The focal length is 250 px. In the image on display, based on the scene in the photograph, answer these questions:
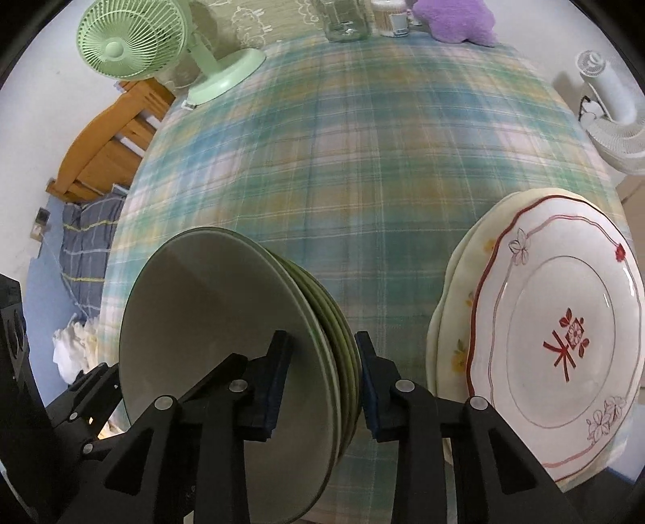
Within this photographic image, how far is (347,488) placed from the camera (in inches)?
5.32

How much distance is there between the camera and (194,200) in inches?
9.91

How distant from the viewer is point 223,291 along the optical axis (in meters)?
0.118

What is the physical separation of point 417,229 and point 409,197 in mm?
28

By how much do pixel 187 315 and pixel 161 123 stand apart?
49.5 cm

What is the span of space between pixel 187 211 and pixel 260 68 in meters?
0.295

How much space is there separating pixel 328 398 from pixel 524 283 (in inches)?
5.04

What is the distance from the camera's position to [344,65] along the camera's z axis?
0.248m

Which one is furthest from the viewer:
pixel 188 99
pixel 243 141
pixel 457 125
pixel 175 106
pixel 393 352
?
pixel 175 106

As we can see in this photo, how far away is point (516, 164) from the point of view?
0.510ft

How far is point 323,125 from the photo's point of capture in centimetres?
22.3

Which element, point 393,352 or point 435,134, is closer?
point 393,352

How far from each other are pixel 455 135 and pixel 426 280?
0.146 m

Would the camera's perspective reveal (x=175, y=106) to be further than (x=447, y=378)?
Yes

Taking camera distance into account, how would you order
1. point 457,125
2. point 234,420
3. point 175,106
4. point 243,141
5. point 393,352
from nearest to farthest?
1. point 234,420
2. point 393,352
3. point 457,125
4. point 243,141
5. point 175,106

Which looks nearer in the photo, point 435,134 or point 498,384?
point 498,384

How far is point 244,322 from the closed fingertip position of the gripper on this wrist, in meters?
0.043

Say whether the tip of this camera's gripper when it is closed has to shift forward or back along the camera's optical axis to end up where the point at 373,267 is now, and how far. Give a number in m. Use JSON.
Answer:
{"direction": "forward", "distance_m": 0.044}

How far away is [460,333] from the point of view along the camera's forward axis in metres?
0.107

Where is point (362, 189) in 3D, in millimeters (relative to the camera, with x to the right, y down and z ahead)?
(34, -70, 191)

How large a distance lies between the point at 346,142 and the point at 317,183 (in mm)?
53

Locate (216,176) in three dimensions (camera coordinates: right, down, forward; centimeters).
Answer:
(-11.9, -11.3, 24.9)

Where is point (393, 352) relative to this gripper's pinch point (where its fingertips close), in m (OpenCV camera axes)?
(0.047, 0.014, 0.026)

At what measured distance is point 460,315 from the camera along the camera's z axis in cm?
11.0

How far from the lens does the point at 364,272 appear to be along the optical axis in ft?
0.573

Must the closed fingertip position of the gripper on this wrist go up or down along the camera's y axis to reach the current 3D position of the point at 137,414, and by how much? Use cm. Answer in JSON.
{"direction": "down", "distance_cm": 4.0}

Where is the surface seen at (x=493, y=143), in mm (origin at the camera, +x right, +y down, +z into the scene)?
(161, -124, 166)
